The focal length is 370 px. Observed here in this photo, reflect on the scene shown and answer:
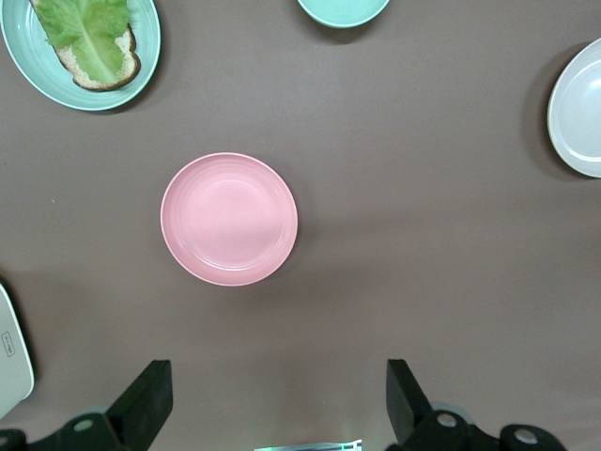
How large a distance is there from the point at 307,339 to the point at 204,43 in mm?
467

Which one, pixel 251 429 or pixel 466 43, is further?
pixel 251 429

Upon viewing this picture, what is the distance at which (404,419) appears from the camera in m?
0.121

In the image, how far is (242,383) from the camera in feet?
2.010

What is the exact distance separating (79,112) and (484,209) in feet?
1.994

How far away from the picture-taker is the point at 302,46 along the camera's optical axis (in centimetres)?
49.5

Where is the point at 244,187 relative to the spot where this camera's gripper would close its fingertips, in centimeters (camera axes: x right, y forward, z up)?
(-7.6, 37.0, 12.4)

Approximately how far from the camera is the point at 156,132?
518 mm

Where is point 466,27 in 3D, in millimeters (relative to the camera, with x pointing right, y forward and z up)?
(222, 492, 275)

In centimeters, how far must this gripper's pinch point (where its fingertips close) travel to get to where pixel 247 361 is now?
47.3

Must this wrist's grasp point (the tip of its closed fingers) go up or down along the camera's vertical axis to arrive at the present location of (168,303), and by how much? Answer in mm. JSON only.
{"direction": "down", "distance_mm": 56}

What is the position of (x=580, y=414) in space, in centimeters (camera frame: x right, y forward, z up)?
(48.9, 63.8, -32.7)

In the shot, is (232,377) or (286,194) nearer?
(286,194)

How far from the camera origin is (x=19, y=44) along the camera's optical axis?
0.474 m

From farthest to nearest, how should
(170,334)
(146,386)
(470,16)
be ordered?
(170,334) → (470,16) → (146,386)

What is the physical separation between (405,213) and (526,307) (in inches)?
10.34

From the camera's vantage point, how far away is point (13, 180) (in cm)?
52.8

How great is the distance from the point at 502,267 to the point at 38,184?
719 mm

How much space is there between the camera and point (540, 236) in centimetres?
56.3

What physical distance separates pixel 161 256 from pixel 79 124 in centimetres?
22.0

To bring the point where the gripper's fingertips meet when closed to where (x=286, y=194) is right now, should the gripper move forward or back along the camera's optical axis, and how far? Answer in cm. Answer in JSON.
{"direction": "forward", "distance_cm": 35.8}

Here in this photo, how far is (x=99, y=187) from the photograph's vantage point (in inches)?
21.01

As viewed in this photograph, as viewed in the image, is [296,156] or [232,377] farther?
[232,377]

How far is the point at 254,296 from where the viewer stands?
57.8 cm

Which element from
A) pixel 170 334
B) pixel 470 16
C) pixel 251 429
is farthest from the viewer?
pixel 251 429

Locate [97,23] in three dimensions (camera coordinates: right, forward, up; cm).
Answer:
(-26.2, 45.7, 26.2)

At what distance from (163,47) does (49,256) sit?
0.358m
